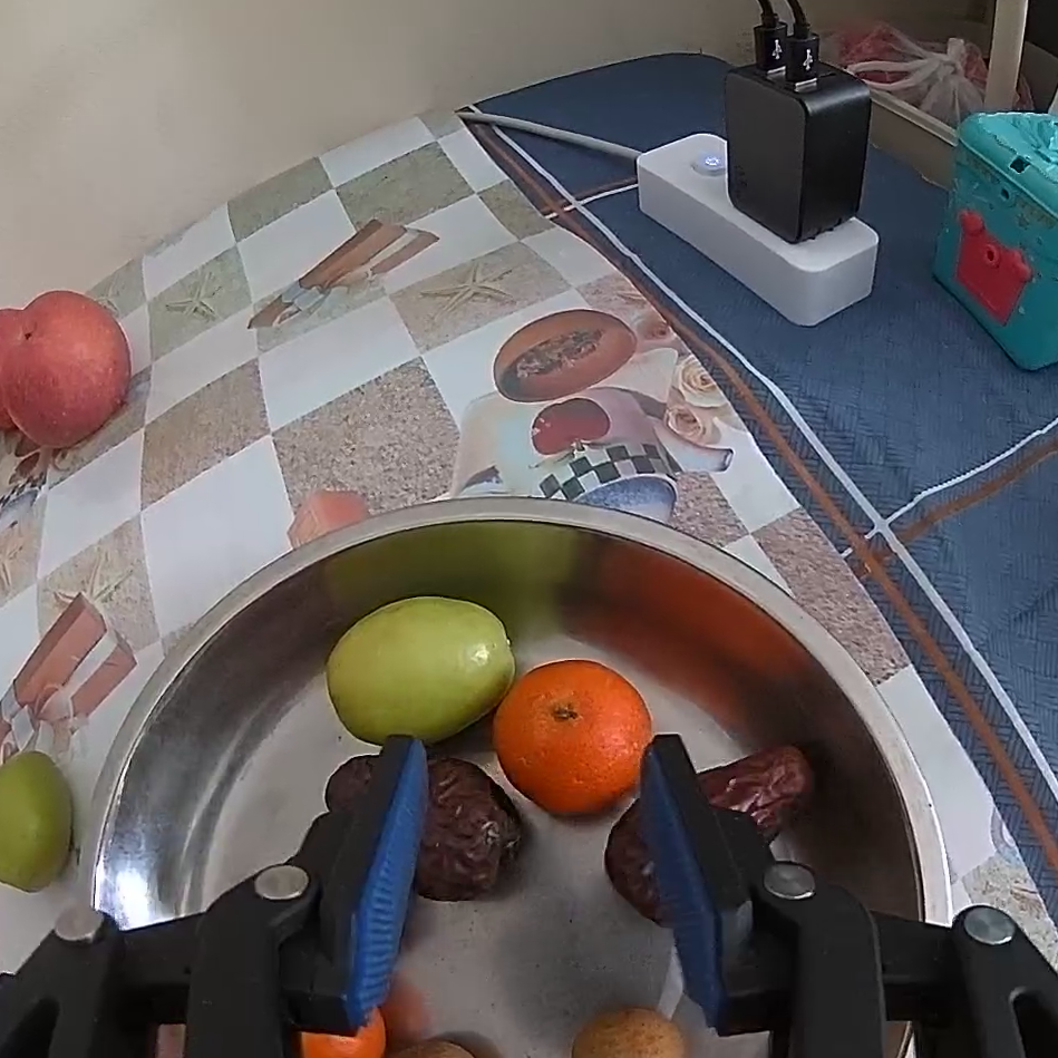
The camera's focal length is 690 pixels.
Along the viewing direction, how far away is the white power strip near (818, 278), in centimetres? Approximately 21.8cm.
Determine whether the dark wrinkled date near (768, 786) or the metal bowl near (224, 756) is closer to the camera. The dark wrinkled date.
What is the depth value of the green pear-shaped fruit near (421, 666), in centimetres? Approximately 16.7cm.
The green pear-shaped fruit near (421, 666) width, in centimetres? Approximately 4.9cm.
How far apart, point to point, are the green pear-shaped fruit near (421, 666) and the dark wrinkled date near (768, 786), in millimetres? Approximately 89mm.
